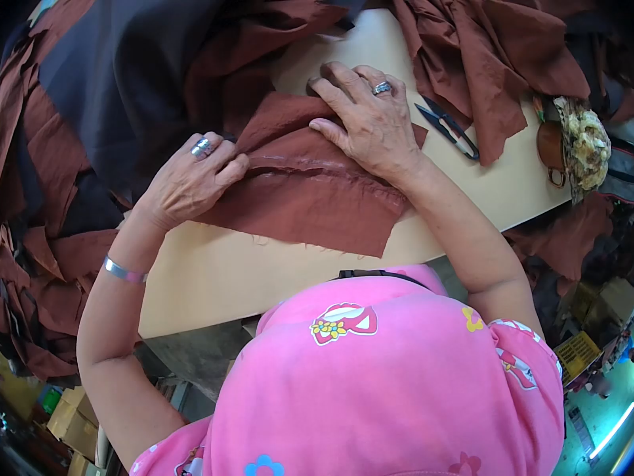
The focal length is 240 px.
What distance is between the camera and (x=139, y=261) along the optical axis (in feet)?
0.650

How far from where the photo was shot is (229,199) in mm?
258

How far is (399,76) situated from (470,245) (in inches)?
7.69

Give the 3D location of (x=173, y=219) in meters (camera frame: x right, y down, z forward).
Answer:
(-0.145, -0.020, 0.215)

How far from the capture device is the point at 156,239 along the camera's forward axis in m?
0.212

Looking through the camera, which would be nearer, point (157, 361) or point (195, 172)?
point (195, 172)

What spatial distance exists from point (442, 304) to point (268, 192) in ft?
0.684

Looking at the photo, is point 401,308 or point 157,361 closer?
point 401,308

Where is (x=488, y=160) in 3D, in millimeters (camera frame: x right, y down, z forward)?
(207, -96, 229)

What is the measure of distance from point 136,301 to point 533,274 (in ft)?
2.712

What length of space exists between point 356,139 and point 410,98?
0.094m

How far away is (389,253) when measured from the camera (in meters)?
0.298

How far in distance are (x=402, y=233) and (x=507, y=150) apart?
0.200 metres

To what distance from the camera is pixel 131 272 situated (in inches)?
7.53

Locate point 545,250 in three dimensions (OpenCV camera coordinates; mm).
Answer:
(562, 20, 396)

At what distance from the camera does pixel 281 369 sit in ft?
0.559

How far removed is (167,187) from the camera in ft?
0.641

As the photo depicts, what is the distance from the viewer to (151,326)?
1.131 ft

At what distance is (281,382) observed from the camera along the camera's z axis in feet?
0.533

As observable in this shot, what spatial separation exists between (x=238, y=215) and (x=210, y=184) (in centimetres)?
7.1
